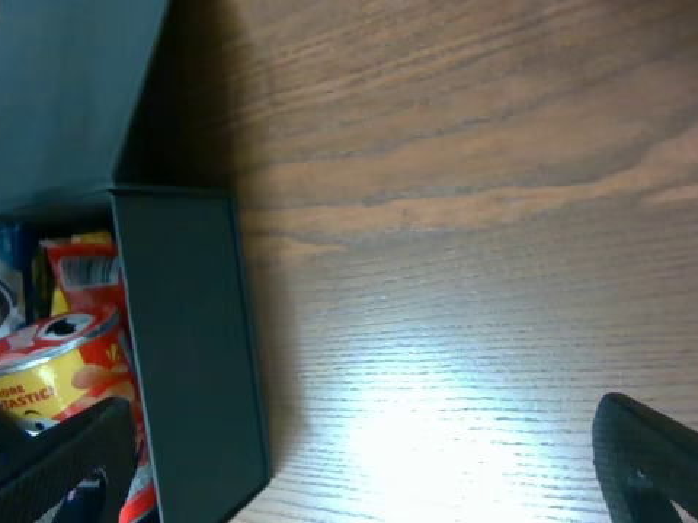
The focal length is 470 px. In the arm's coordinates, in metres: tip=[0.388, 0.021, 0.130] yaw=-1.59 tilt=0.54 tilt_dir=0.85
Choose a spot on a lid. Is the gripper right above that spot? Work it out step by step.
Lid: pixel (28, 150)
Spot straight below the gripper: (483, 308)
Offset right in the image ≈ -0.229 m
Offset up in the image ≈ 0.078 m
Image right, in the arm's axes = (cos(yaw), sin(yaw)) = (cos(-1.59), sin(-1.59)) = (-0.019, -1.000)
Image up, in the arm's axes = (-sin(yaw), cos(yaw)) = (1.000, -0.019)
Move = offset right × image right + offset up × image up = -0.229 × (-0.019, -1.000) + 0.078 × (1.000, -0.019) = (0.082, 0.228) m
Target = tip + move = (0.388, 0.021) + (0.082, 0.228) = (0.470, 0.249) m
Length of the move = √(0.082² + 0.228²) = 0.242 m
Lined up (within 0.02 m)? 0.242 ≥ 0.02, so no
